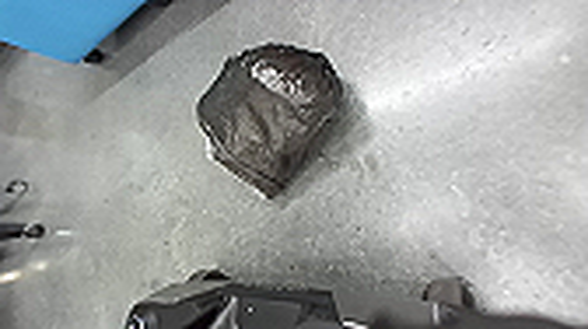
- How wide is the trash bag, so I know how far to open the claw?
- 25.4 centimetres wide.
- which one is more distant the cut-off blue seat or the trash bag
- It would be the cut-off blue seat.
